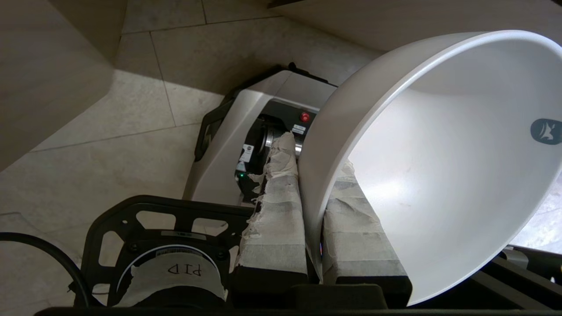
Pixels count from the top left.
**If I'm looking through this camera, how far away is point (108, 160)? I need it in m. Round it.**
1.05 m

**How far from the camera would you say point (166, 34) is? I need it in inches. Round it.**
36 in

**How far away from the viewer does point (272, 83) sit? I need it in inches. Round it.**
33 in

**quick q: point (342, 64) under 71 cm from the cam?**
no

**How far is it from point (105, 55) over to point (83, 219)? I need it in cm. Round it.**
70 cm

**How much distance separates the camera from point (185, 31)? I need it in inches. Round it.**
37 in

